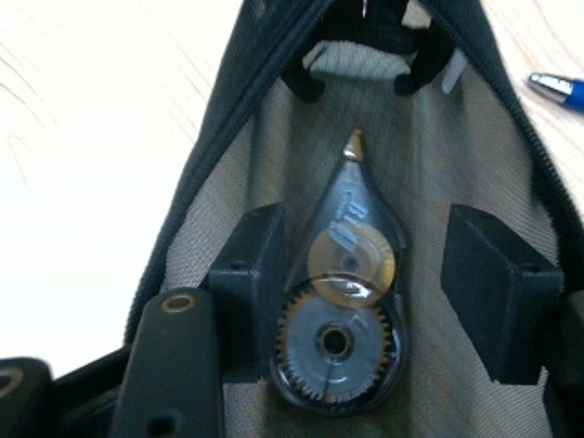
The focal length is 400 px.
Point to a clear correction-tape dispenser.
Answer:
[347,309]

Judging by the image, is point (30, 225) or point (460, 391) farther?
point (30, 225)

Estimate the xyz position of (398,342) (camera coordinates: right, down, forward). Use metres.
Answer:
(0.032, 0.037, 0.117)

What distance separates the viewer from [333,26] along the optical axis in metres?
0.14

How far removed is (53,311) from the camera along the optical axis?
0.16 m

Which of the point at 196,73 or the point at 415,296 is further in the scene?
the point at 196,73

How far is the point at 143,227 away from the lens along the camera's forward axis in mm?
160

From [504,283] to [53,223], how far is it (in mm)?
162

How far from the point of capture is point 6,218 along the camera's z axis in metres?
0.17

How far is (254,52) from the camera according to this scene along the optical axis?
9.6 centimetres

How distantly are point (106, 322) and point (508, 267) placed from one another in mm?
141

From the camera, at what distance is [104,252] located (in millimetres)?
159

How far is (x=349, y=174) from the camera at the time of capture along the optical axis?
0.487 feet

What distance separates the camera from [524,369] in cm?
7.0

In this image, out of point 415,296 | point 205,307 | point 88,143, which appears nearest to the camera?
point 205,307

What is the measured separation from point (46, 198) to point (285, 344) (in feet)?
0.38

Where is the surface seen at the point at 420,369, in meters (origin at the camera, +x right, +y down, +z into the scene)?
(0.048, 0.056, 0.142)

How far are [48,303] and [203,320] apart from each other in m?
0.12
